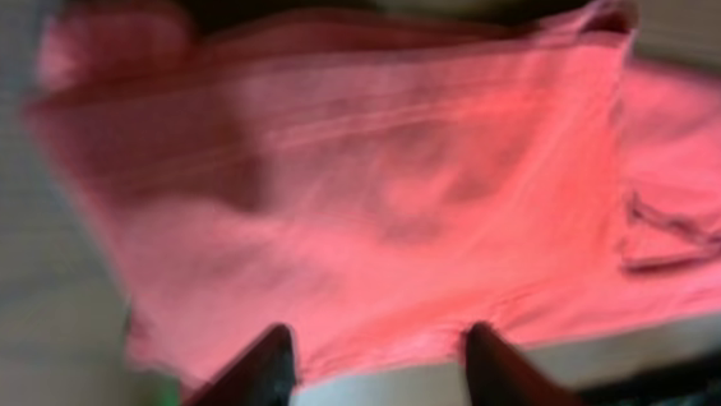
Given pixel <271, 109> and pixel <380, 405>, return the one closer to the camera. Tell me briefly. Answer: That's pixel <271, 109>.
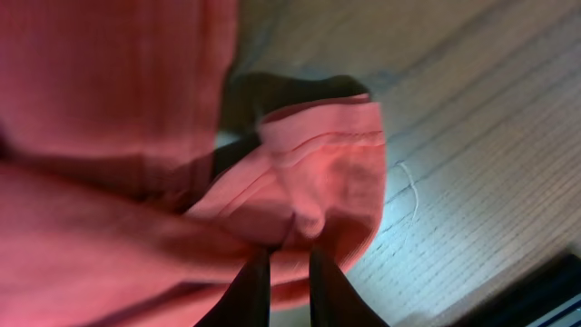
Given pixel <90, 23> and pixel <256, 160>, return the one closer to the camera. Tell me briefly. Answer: That's pixel <90, 23>.
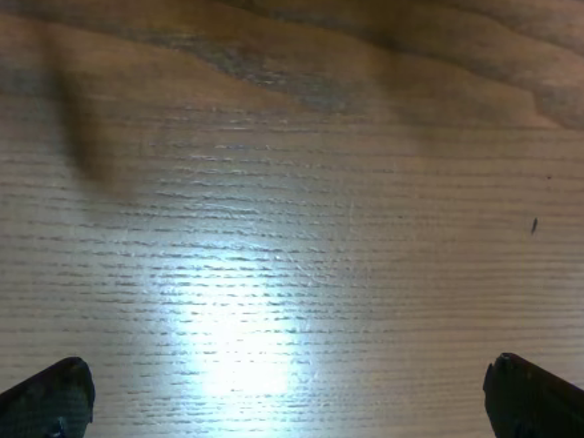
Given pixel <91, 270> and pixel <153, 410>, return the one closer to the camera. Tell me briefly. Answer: That's pixel <91, 270>.
